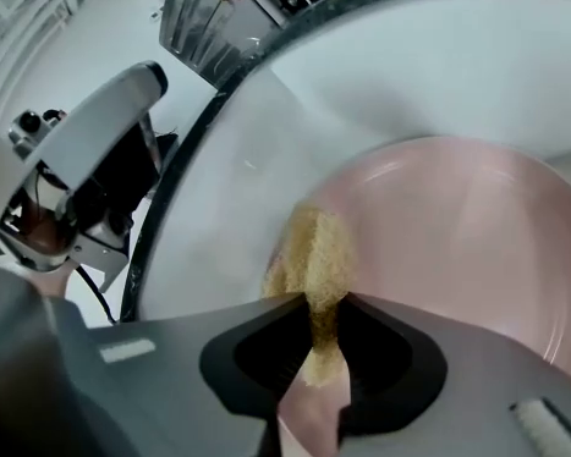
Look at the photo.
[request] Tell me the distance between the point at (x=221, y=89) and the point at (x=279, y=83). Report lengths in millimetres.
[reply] They're about 64 millimeters apart.
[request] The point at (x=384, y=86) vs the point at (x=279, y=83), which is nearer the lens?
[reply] The point at (x=384, y=86).
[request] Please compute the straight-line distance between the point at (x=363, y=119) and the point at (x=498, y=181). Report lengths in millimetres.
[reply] About 137 millimeters.
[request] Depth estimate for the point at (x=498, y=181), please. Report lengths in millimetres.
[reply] Somewhere near 80 millimeters.
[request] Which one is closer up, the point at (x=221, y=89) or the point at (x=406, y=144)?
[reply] Closer: the point at (x=406, y=144)
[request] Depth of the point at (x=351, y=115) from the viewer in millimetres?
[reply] About 157 millimeters.
